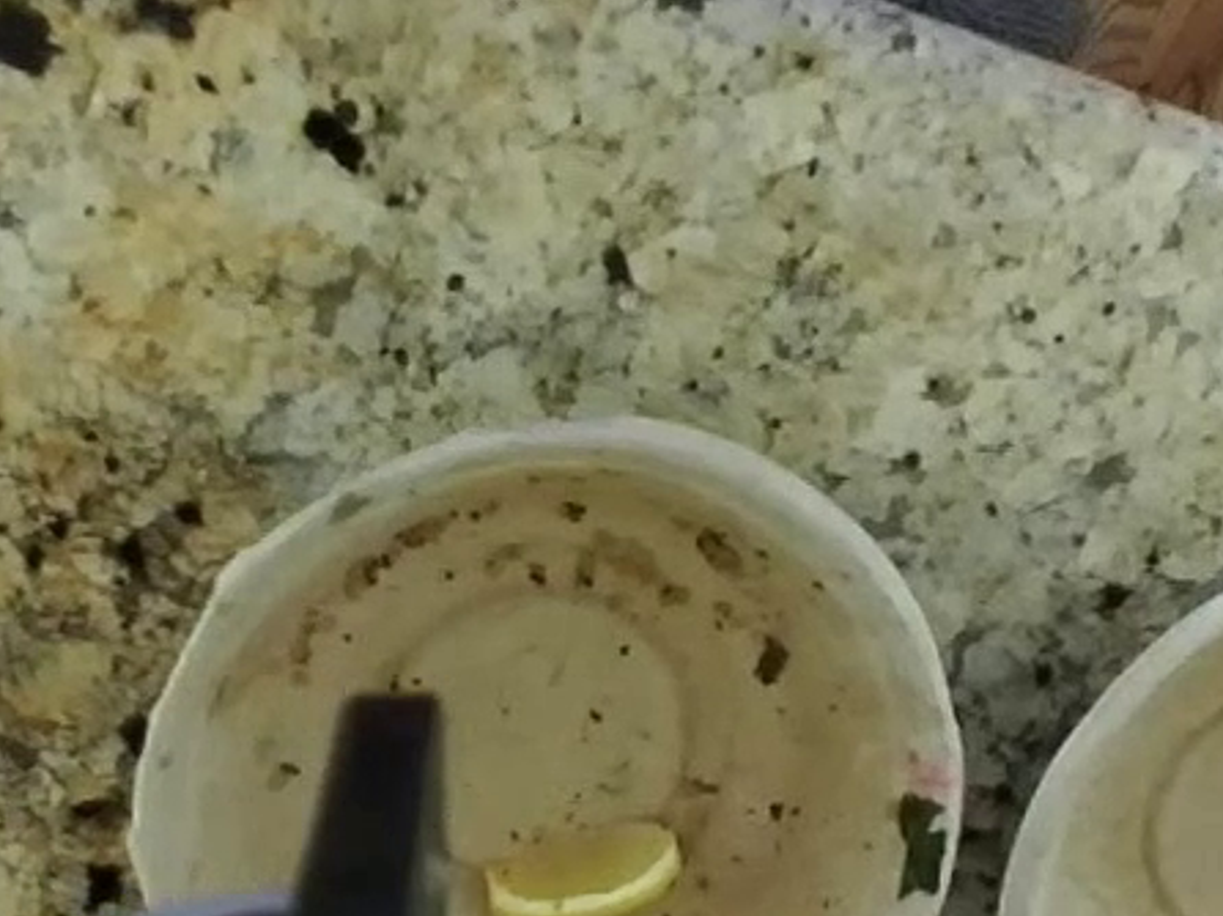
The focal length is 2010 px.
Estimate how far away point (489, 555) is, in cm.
53.5
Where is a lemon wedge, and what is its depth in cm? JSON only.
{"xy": [577, 878], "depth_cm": 56.5}
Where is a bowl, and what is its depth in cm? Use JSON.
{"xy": [651, 618], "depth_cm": 54.6}
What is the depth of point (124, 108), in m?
0.492
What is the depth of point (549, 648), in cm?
54.6
